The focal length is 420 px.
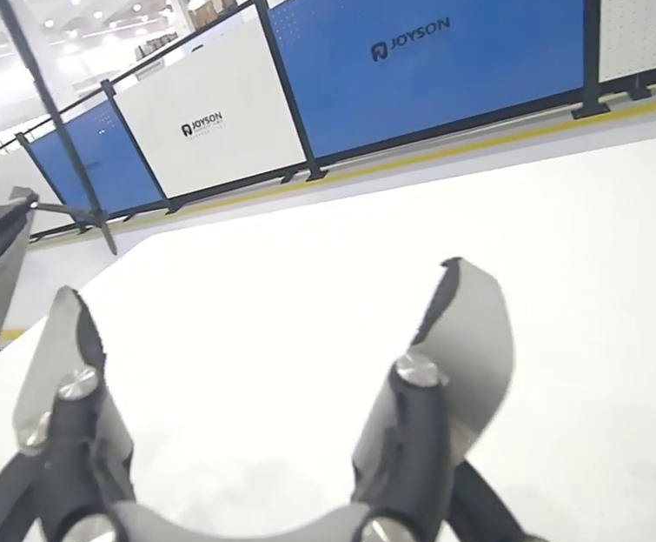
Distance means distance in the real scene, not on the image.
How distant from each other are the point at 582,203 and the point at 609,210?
0.02 metres

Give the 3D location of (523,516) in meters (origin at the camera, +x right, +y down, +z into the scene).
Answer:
(0.084, 0.108, 0.189)

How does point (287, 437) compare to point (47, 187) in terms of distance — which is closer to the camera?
point (287, 437)

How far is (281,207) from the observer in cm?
241.9

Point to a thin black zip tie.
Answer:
(16, 42)

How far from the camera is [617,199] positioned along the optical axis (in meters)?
0.38

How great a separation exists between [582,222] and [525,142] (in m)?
1.95

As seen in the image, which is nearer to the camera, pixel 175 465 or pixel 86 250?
pixel 175 465

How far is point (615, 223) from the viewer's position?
0.35 m

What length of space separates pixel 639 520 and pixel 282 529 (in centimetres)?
15.2

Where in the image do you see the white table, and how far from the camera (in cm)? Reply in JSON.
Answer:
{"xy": [387, 261], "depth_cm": 39.9}

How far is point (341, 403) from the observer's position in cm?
26.8

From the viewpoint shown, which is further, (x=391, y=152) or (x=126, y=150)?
(x=126, y=150)

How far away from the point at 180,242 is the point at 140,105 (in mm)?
2635

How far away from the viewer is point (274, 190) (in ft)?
9.04

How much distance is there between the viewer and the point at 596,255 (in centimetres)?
32.6

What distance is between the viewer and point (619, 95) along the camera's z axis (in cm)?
206.9

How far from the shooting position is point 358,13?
2145 millimetres

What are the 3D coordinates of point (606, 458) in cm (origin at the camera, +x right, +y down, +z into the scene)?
(12.4, 8.6, 20.4)
